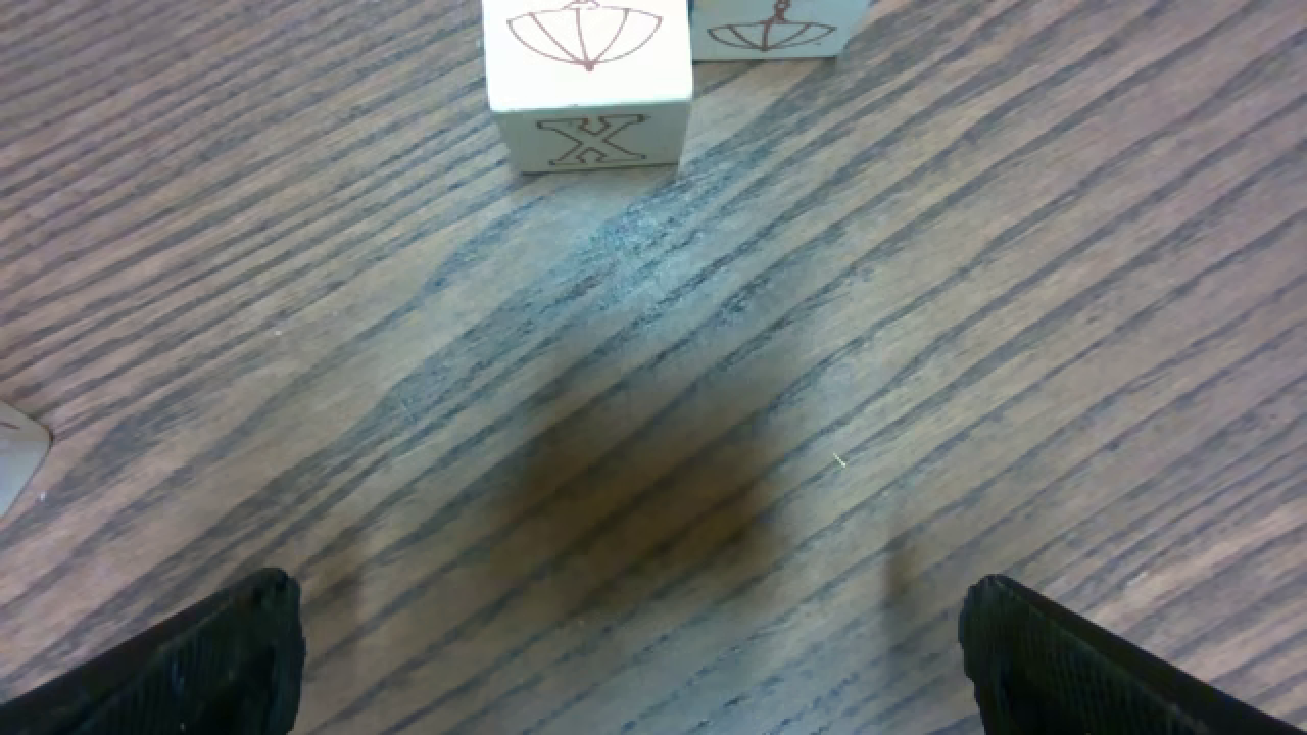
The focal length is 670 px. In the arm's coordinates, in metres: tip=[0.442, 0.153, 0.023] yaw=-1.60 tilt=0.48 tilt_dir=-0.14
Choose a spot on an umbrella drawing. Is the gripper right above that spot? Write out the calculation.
Umbrella drawing: at (587, 33)
Spot straight below the gripper: (639, 561)
Offset right in the image ≈ -0.009 m
Offset up in the image ≈ 0.082 m
Image right, in the arm's axes = (cos(yaw), sin(yaw)) = (cos(-1.60), sin(-1.60)) = (-0.029, -1.000)
Image up, in the arm's axes = (-sin(yaw), cos(yaw)) = (1.000, -0.029)
Move = offset right × image right + offset up × image up = -0.009 × (-0.029, -1.000) + 0.082 × (1.000, -0.029) = (0.082, 0.007) m
Target = tip + move = (0.442, 0.153) + (0.082, 0.007) = (0.524, 0.160) m
Distance to move = √(0.082² + 0.007²) = 0.082 m
Lined up (within 0.02 m)? 0.082 ≥ 0.02, so no
